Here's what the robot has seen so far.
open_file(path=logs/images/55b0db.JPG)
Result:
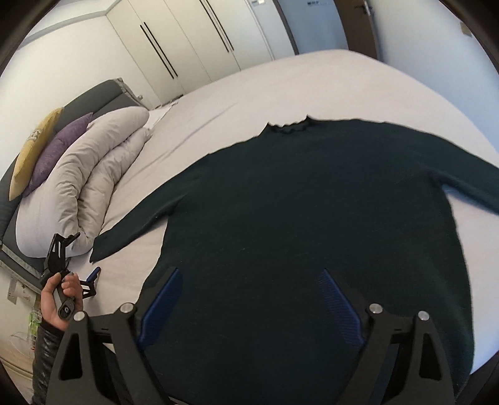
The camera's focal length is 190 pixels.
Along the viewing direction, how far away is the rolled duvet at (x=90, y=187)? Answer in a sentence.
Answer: The camera is separated from the rolled duvet at (x=90, y=187) by 52.1 centimetres.
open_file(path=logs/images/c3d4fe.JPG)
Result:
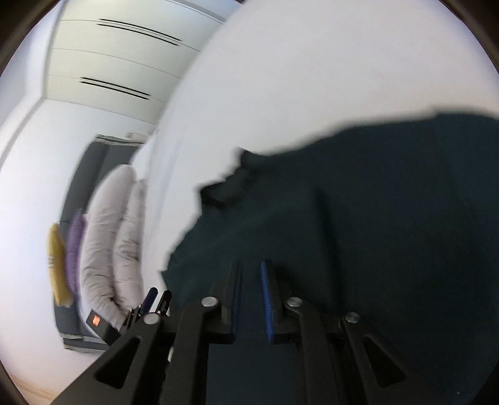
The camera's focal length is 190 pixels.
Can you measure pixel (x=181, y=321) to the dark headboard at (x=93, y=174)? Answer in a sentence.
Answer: The distance from pixel (x=181, y=321) to the dark headboard at (x=93, y=174) is 187.5 centimetres.
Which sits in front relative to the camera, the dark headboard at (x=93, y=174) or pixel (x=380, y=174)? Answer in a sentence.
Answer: Of the dark headboard at (x=93, y=174) and pixel (x=380, y=174), the camera is closer to pixel (x=380, y=174).
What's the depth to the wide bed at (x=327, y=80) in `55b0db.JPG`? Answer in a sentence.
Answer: The camera is separated from the wide bed at (x=327, y=80) in `55b0db.JPG` by 52.1 centimetres.
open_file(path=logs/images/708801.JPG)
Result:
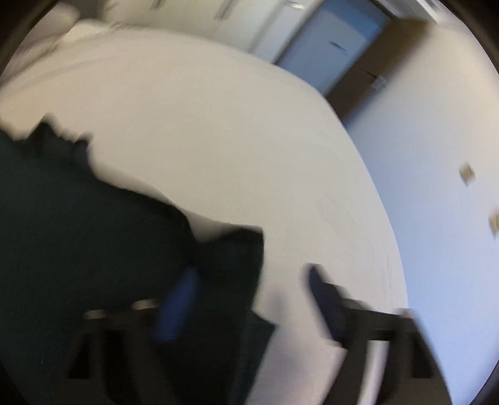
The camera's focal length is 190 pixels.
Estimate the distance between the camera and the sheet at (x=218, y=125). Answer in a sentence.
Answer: In camera coordinates, the sheet at (x=218, y=125) has a depth of 23.5 centimetres.
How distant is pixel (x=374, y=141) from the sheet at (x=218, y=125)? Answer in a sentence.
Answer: The distance separating the sheet at (x=218, y=125) and pixel (x=374, y=141) is roughly 156.4 centimetres.
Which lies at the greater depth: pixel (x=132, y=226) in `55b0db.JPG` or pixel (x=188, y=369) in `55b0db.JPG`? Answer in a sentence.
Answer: Of pixel (x=132, y=226) in `55b0db.JPG` and pixel (x=188, y=369) in `55b0db.JPG`, the one with the larger depth is pixel (x=132, y=226) in `55b0db.JPG`.
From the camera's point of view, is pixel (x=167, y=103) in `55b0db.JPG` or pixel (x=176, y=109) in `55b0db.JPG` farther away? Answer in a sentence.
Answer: Of pixel (x=176, y=109) in `55b0db.JPG` and pixel (x=167, y=103) in `55b0db.JPG`, the more remote from the camera is pixel (x=167, y=103) in `55b0db.JPG`.
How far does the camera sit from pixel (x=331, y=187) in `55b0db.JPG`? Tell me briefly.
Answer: Pixel (x=331, y=187) in `55b0db.JPG` sits 24.8 centimetres from the camera.
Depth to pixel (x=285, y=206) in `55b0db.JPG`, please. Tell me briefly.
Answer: The camera is separated from pixel (x=285, y=206) in `55b0db.JPG` by 26.0 centimetres.
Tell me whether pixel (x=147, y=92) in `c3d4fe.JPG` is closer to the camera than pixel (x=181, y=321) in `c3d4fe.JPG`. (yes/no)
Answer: No.
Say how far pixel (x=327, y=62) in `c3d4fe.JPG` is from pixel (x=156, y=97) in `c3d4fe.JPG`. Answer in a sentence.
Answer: The distance separating pixel (x=327, y=62) in `c3d4fe.JPG` and pixel (x=156, y=97) in `c3d4fe.JPG` is roughly 238.7 centimetres.
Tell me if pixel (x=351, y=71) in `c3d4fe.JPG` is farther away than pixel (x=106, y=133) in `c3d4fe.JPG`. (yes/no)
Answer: No.
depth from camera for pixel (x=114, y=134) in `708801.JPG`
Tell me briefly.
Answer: The scene depth at pixel (x=114, y=134) in `708801.JPG` is 15.4 centimetres.
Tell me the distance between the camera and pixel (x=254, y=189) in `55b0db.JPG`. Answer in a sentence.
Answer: The distance from the camera to pixel (x=254, y=189) in `55b0db.JPG` is 30.3 centimetres.
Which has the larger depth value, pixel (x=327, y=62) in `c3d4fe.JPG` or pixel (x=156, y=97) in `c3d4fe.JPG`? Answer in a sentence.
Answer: Of pixel (x=327, y=62) in `c3d4fe.JPG` and pixel (x=156, y=97) in `c3d4fe.JPG`, the camera is farther from pixel (x=156, y=97) in `c3d4fe.JPG`.
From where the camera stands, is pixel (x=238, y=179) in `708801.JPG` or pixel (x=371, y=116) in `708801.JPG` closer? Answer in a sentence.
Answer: Between pixel (x=238, y=179) in `708801.JPG` and pixel (x=371, y=116) in `708801.JPG`, the one more in the foreground is pixel (x=238, y=179) in `708801.JPG`.
